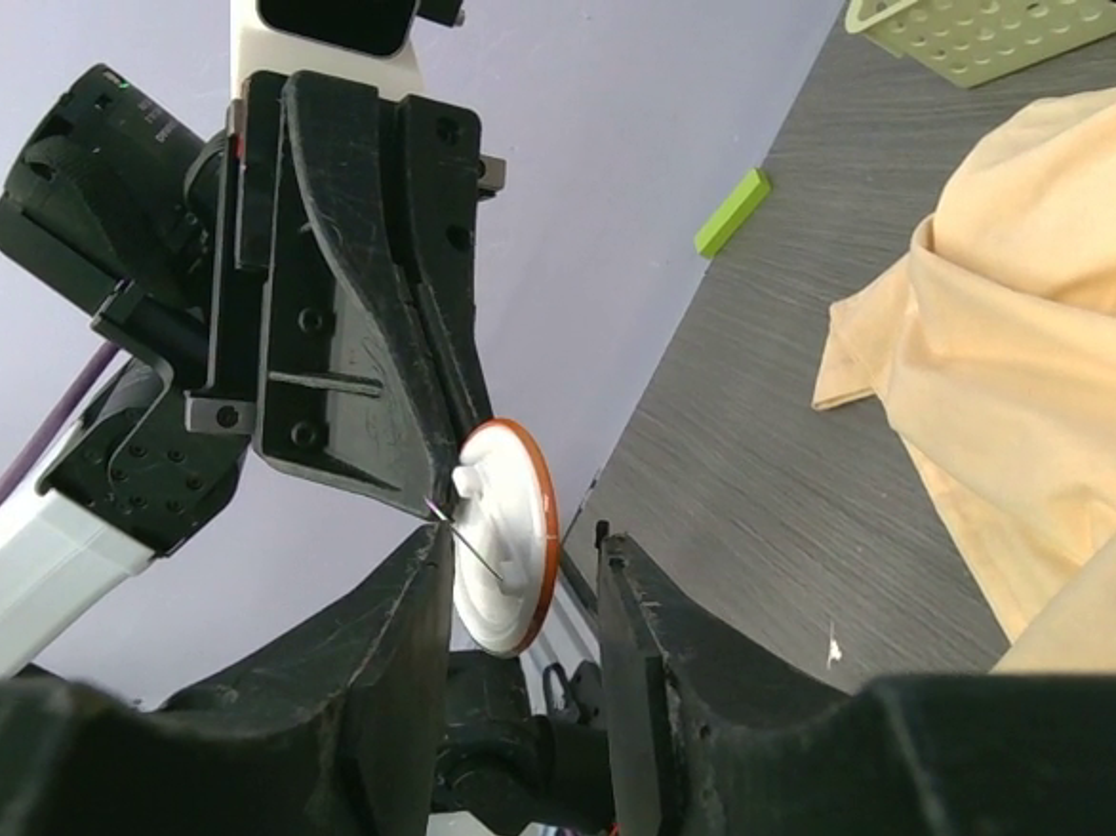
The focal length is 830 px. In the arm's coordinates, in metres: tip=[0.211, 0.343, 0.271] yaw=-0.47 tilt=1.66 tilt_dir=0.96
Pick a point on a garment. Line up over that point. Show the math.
Garment: pixel (1090, 343)
Spot straight below the gripper: (521, 553)
Gap right in the image: about 0.062 m
Gap up in the image: about 0.150 m
Image right, in the arm's axes = (cos(yaw), sin(yaw)) = (cos(-0.47), sin(-0.47)) = (0.892, -0.453)
Image up, in the arm's axes = (-sin(yaw), cos(yaw)) = (0.453, 0.892)
Move = gap right * image right + gap up * image up = 0.062 * (0.892, -0.453) + 0.150 * (0.453, 0.892) = (0.123, 0.106) m
Target = tip + move = (0.211, 0.343) + (0.123, 0.106) = (0.334, 0.449) m
Distance to move = sqrt(0.123^2 + 0.106^2) = 0.162 m
Lined up already (within 0.02 m)? 0.162 >= 0.02, so no
